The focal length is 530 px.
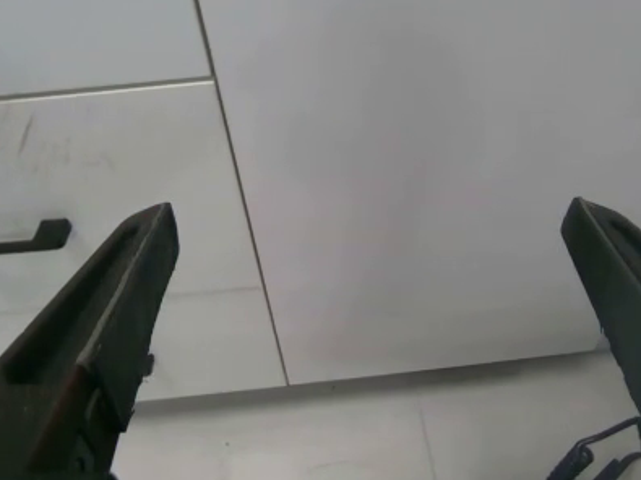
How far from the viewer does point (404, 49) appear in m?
0.325

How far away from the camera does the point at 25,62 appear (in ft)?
1.006

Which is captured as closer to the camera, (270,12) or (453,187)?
(270,12)

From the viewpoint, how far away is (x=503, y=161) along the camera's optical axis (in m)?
0.408

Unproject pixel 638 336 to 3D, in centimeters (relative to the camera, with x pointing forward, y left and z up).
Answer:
(9.6, -5.9, -1.8)

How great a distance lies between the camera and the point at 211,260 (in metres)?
0.457

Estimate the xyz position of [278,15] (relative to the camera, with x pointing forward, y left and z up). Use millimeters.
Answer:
(300, 24, 127)

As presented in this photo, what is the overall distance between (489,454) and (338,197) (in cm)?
48.1

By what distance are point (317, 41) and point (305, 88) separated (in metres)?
0.032

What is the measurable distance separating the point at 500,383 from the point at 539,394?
5.6 cm

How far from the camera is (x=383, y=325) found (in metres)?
0.577

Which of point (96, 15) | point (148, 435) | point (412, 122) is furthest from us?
point (148, 435)

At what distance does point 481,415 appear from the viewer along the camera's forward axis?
736mm

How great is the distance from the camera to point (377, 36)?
0.316 meters

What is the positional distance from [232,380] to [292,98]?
1.309ft

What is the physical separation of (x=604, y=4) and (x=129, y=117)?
0.995 ft

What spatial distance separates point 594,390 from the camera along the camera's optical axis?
75.7 cm

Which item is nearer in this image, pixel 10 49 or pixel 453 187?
pixel 10 49

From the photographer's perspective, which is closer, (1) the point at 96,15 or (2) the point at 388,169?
(1) the point at 96,15

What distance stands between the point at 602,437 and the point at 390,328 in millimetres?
379

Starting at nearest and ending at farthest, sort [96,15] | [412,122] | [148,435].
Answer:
[96,15] → [412,122] → [148,435]

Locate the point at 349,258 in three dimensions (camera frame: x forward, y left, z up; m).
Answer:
(0.477, -0.025, -0.017)

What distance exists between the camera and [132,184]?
382 millimetres
